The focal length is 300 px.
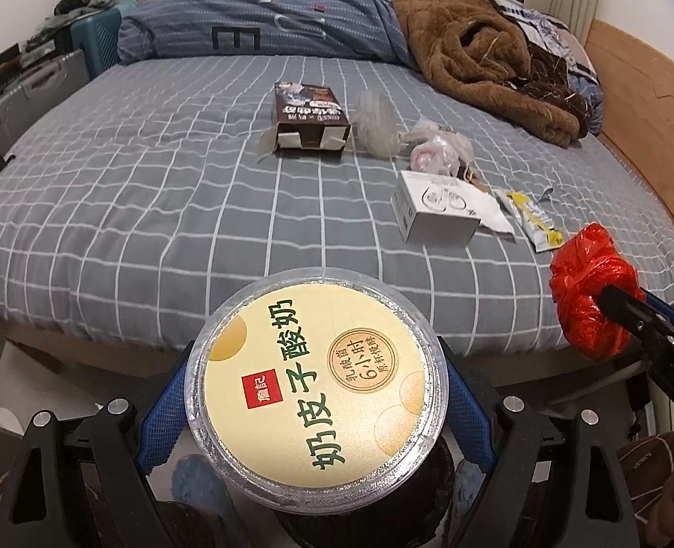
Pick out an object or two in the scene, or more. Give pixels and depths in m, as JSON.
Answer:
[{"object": "yogurt tub", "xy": [314, 387], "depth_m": 0.088}]

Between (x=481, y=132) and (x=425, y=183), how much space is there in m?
0.379

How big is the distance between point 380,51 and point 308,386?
100.1cm

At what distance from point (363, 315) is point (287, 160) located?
0.299 metres

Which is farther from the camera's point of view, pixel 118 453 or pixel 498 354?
pixel 498 354

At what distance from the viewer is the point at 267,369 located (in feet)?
0.299

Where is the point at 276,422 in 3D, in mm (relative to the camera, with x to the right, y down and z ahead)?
(-17, 44, 81)

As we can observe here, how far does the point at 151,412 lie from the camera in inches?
2.64

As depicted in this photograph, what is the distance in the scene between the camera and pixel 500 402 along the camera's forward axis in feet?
0.245

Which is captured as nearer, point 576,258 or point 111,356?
point 576,258

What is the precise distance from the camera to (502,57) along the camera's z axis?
0.621 m

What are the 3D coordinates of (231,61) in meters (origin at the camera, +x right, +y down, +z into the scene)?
(-0.291, -0.609, 0.676)

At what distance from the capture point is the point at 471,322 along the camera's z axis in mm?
265

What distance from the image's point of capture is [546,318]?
284 millimetres

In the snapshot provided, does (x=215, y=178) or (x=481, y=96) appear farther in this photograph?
(x=481, y=96)

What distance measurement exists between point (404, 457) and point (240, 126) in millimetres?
448

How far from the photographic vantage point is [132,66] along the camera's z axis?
0.654m

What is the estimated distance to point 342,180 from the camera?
1.130ft
